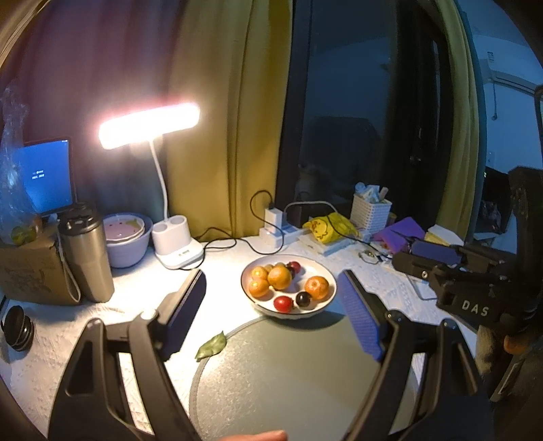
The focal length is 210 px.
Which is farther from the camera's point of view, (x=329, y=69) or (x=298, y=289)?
(x=329, y=69)

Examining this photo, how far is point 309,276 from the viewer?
0.42m

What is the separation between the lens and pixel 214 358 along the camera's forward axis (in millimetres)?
233

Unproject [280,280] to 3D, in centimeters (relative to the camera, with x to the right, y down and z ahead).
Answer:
(1.8, 10.8, 35.8)

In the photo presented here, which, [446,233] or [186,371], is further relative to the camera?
[446,233]

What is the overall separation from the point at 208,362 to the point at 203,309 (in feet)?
0.35

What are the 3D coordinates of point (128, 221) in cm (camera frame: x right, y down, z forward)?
(-33.9, 0.5, 41.3)

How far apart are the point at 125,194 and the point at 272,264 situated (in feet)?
1.29

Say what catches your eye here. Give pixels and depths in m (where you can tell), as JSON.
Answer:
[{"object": "lit lamp", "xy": [148, 125], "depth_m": 0.237}, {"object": "steel flask", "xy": [86, 250]}, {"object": "bowl", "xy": [127, 242], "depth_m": 0.329}, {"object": "round mat", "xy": [288, 380], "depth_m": 0.212}]

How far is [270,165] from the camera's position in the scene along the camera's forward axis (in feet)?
1.57

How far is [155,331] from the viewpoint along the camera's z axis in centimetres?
6.6

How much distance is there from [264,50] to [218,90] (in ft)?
0.46

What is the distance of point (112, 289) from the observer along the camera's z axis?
28.9cm

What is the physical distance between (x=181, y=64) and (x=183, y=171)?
23.5 cm

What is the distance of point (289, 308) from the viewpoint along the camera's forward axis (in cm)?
31.0

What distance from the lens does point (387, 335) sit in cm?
6.5

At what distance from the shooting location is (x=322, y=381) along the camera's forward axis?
0.682 ft

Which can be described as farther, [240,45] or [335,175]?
[335,175]
